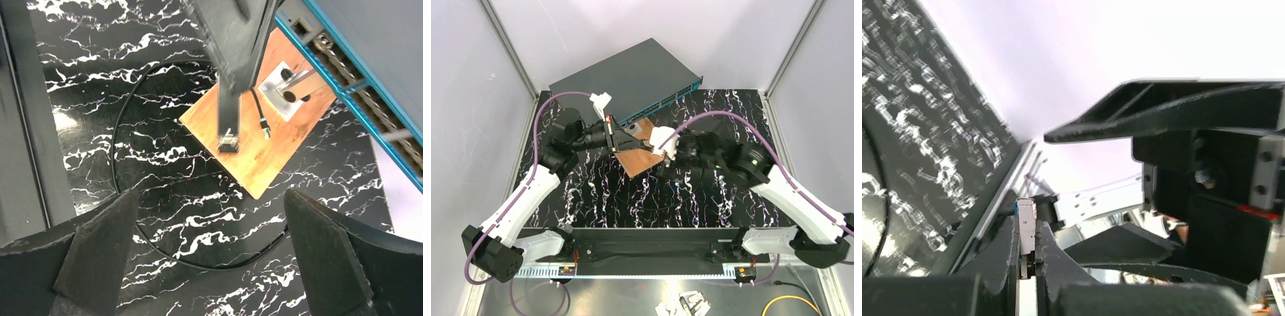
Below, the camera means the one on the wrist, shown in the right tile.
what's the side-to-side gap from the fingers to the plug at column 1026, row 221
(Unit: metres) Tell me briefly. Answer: Maybe 0.001 m left.
